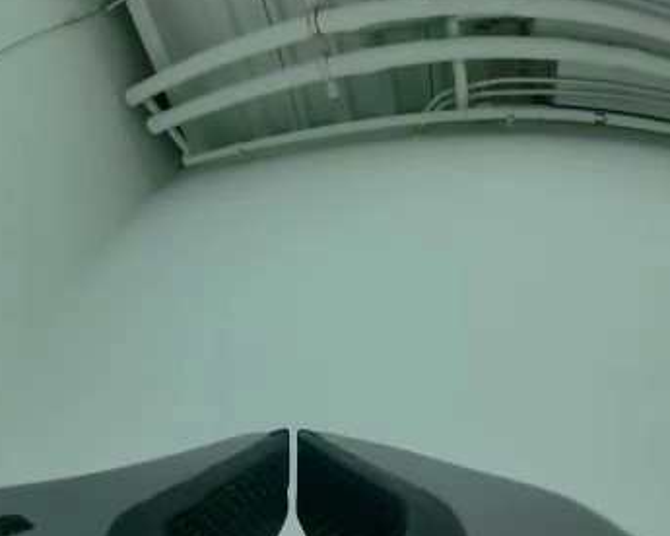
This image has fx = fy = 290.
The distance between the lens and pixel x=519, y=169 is 96.7 centimetres.
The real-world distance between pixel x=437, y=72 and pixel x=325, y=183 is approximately 88.6 centimetres.
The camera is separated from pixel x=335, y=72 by 114.1 centimetres.
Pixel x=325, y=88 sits 145.8 centimetres from the camera.
